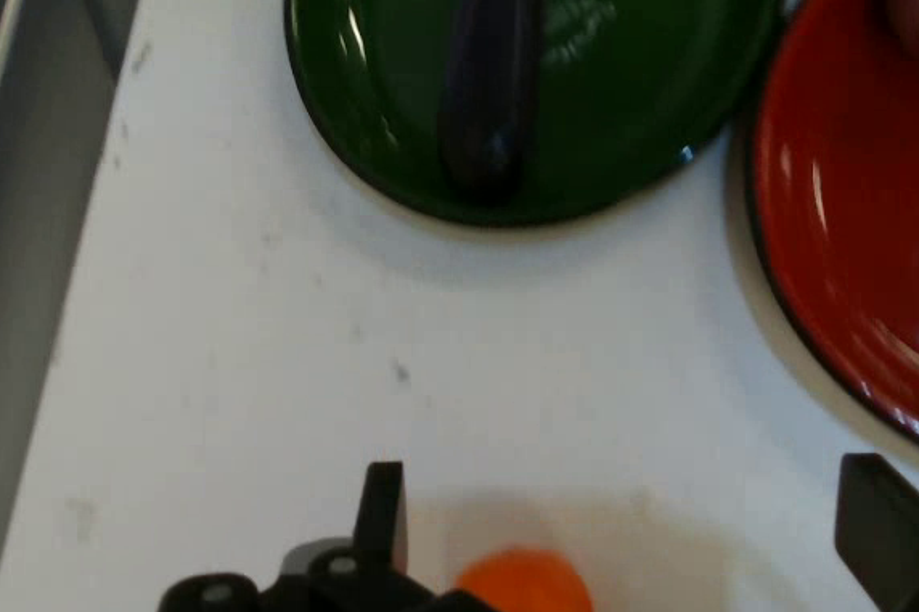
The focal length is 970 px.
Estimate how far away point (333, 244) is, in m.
0.472
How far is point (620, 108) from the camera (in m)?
0.441
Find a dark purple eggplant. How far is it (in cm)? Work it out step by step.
Pixel: (489, 68)
Endpoints: (451, 55), (536, 70)
Size in the image = √((536 − 451)² + (70 − 55)²) = 86 px
Physical size ≈ 3.9 cm
Depth = focal length × physical size ÷ size in the image = 970 × 3.9 ÷ 86 = 44.0 cm
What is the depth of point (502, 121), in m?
0.418
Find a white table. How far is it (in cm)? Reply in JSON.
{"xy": [245, 350], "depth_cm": 47.7}
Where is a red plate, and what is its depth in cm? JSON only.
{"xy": [847, 238], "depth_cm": 40.1}
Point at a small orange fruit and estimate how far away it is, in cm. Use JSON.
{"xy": [526, 593], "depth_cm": 37.1}
